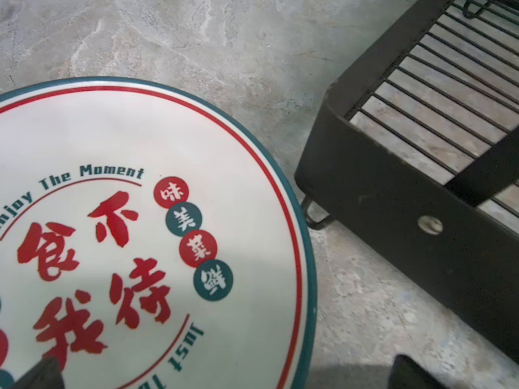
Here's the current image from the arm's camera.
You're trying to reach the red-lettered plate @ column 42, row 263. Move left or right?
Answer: Left.
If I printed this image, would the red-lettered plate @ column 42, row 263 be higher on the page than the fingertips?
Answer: Yes.
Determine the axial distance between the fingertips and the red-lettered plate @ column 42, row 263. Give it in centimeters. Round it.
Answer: 6 centimeters.
